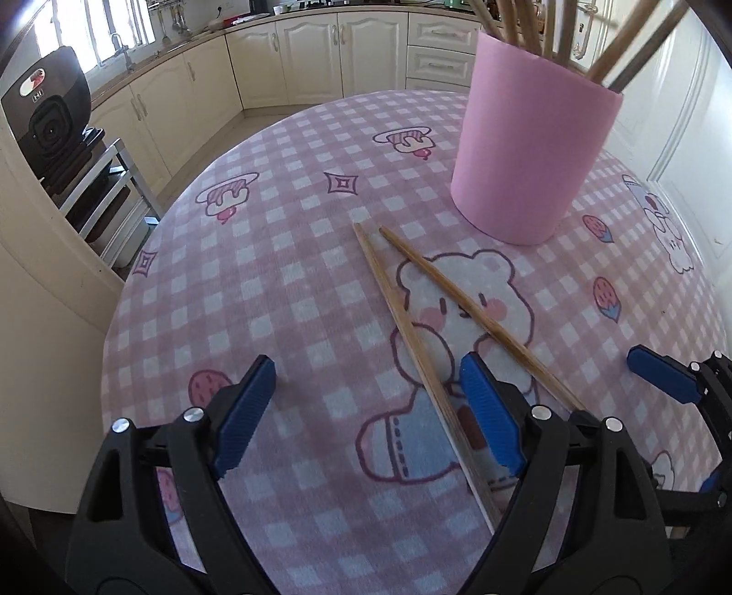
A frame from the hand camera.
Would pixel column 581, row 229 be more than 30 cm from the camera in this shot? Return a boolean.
false
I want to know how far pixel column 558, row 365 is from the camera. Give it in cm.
around 11.3 cm
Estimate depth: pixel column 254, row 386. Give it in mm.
around 91 mm
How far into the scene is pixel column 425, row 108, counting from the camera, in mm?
around 247 mm
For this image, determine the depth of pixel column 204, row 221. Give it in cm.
around 16.8 cm
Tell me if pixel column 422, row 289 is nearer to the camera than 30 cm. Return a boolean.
true
